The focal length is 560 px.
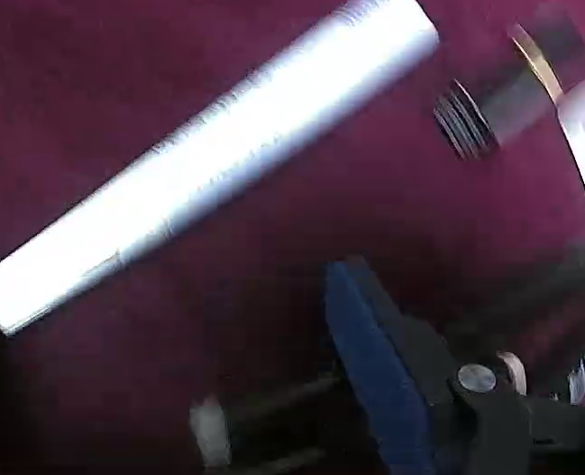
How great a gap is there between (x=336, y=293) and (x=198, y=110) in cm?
6.0

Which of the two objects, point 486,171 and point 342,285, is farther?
point 486,171

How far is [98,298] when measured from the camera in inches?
4.68

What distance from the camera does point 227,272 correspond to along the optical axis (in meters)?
0.130

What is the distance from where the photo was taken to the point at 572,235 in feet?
0.553

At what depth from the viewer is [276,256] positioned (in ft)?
0.442

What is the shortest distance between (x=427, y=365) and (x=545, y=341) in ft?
0.290

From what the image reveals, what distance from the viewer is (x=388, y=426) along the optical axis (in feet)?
0.289

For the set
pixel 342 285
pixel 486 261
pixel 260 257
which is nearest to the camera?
pixel 342 285

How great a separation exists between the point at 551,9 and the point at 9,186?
8.21 inches

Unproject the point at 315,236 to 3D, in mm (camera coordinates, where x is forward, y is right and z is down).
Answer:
(139, 6, 0)

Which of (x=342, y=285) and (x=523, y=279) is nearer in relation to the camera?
(x=342, y=285)

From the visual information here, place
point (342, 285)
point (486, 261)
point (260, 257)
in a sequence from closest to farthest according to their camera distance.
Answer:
point (342, 285) → point (260, 257) → point (486, 261)

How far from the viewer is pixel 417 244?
0.148m

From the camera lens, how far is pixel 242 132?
13.3cm

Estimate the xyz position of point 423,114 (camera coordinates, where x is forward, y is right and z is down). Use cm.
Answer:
(16.0, 4.0, -3.4)

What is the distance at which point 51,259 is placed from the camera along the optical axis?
4.55 inches

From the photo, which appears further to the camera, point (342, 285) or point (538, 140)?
point (538, 140)

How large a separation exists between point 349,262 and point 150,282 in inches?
1.76

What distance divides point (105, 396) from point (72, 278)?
0.028m

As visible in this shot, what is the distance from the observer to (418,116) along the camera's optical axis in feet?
0.523

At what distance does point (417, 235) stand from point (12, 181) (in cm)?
10.5

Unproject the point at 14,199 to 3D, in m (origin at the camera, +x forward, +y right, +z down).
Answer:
(0.117, -0.064, -0.007)
